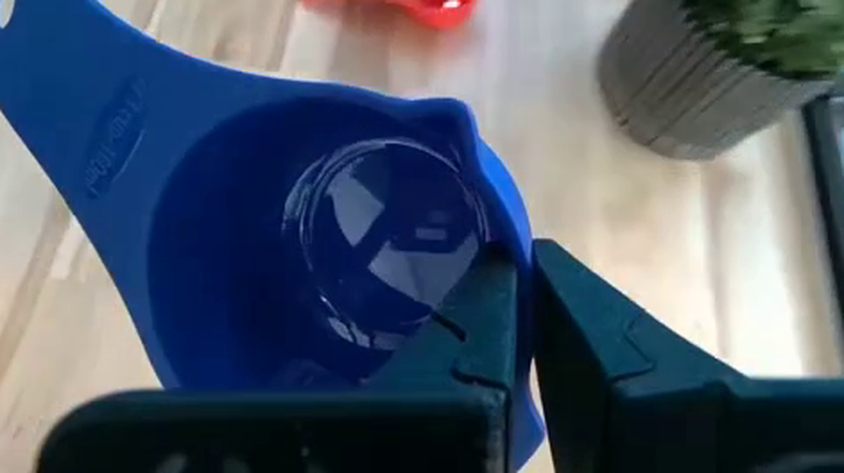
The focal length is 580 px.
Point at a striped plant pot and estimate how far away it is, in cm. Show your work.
Location: (690, 101)
Edges: (613, 30), (759, 128)
Apparent span = √((759 - 613)² + (128 - 30)²) = 176 px
Physical span ≈ 11.8 cm
Depth = focal length · physical span / apparent span = 580 · 11.8 / 176 = 38.9 cm
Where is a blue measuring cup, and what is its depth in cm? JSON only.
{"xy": [291, 206], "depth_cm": 12.9}
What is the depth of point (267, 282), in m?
0.127
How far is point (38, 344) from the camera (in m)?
0.296
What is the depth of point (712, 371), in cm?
6.0
